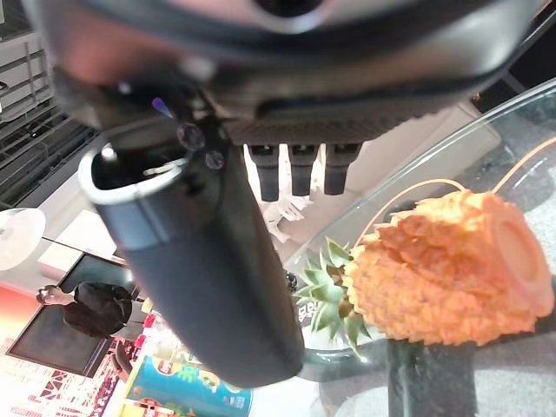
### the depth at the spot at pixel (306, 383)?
36.3cm

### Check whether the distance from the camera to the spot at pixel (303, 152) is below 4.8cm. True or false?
False

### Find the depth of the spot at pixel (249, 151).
10.9cm

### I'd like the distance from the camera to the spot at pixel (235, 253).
6.5cm

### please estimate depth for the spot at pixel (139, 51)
4.4cm

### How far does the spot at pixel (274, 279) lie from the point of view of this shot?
7.9cm

